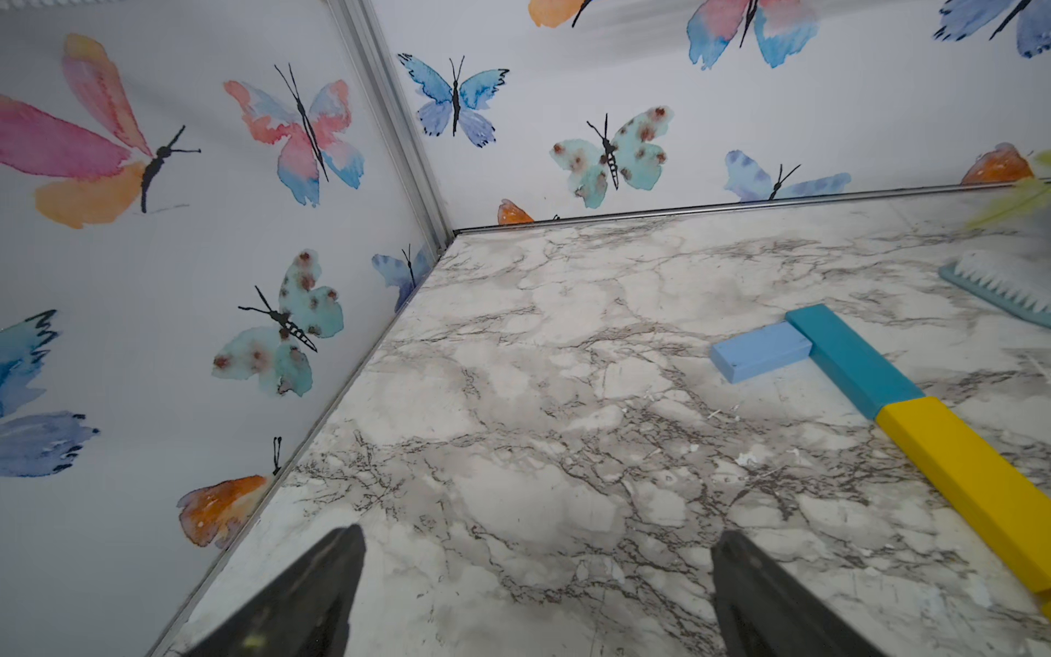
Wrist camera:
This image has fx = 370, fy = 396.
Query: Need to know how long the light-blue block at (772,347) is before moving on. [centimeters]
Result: 6.5 centimeters.
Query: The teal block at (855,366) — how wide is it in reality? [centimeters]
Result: 3.4 centimeters.
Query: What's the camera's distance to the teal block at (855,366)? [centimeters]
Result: 24.5 centimeters.
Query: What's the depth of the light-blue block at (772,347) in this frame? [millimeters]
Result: 270 millimeters.
